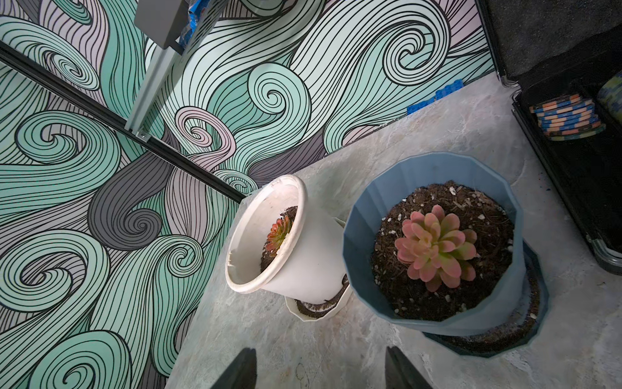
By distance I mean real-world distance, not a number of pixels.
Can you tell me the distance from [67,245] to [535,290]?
2.778 ft

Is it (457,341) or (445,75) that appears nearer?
(457,341)

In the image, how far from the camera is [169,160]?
0.718 m

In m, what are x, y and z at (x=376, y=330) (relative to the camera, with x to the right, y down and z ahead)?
(0.077, 0.164, 0.278)

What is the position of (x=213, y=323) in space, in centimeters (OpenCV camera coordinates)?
(-25.9, 30.5, 54.6)

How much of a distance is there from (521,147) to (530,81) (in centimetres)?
7.0

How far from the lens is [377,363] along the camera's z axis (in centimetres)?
26.2

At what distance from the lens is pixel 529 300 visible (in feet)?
0.602

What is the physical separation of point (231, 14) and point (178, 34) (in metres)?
0.167

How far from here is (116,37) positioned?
1.572 feet

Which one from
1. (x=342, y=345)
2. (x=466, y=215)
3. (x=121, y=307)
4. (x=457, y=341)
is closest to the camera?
(x=466, y=215)

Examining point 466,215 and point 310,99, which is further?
point 310,99

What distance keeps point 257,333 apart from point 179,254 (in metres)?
0.416

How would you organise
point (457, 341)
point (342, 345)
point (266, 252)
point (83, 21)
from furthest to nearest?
point (83, 21)
point (266, 252)
point (342, 345)
point (457, 341)

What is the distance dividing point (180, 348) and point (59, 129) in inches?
24.94

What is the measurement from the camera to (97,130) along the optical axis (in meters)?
0.613

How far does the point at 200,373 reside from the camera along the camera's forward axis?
1.623 ft

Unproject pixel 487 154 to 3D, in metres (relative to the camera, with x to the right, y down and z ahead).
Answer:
(0.228, -0.048, 0.289)

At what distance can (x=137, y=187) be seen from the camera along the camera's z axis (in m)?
0.650

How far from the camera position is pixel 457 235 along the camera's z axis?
0.171 m

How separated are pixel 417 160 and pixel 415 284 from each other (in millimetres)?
107

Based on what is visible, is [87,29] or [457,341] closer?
[457,341]

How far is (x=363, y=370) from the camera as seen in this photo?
0.270 m
